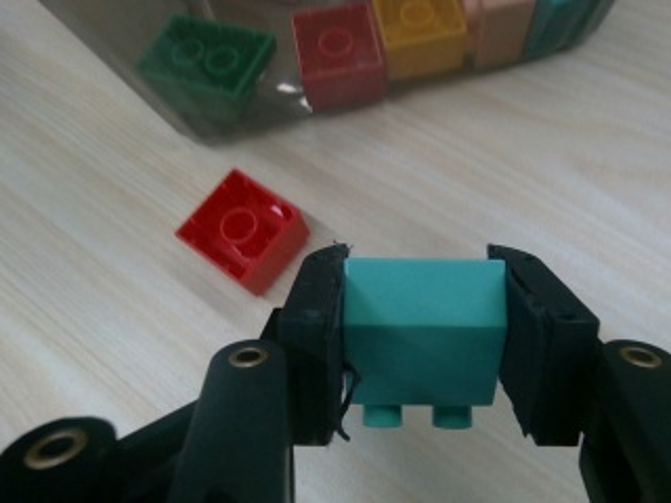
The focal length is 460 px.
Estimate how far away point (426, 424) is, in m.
0.150
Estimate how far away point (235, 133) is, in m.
0.184
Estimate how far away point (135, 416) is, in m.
0.157
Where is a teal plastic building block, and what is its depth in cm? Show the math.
Position in the image: (424, 307)
Edges: (424, 260), (424, 403)
Size in the image = 403 - 260 = 143 px
True size ≈ 3.0 cm
Distance = focal length * true size / size in the image = 460 * 3.0 / 143 = 9.7 cm
